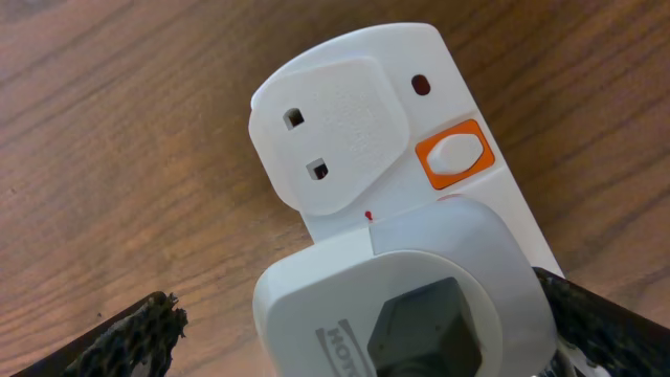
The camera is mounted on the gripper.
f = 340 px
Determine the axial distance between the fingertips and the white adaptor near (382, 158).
Approximately 1.0 in.

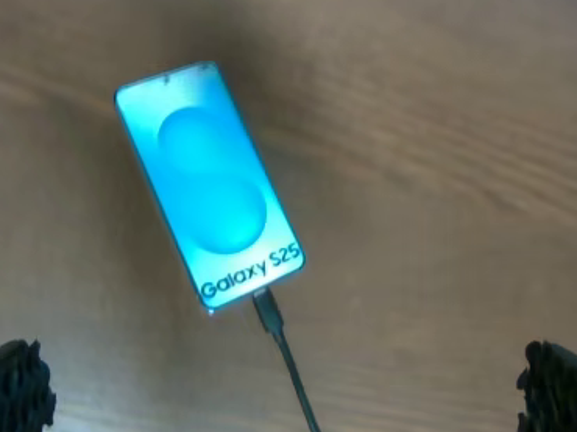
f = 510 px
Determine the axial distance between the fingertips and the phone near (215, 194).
Approximately 8.0 in.

